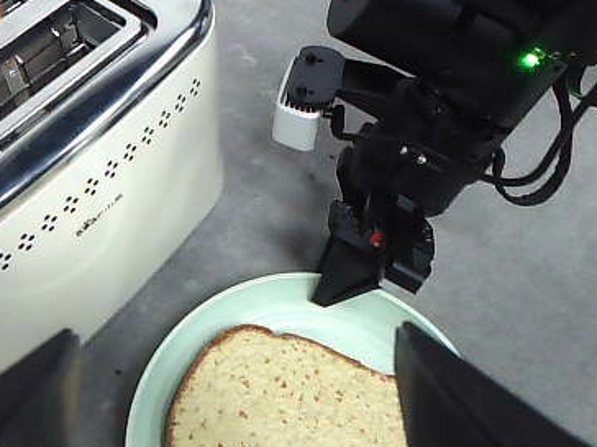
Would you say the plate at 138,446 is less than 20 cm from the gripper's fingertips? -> No.
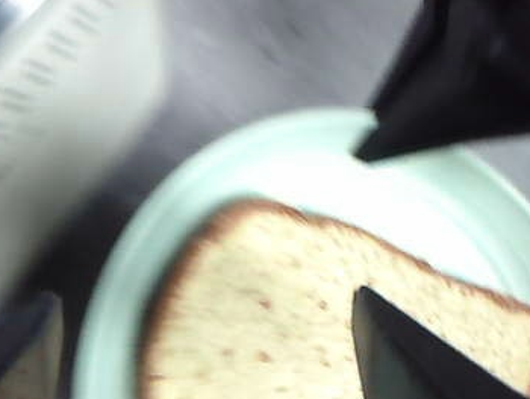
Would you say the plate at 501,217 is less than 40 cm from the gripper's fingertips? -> Yes.
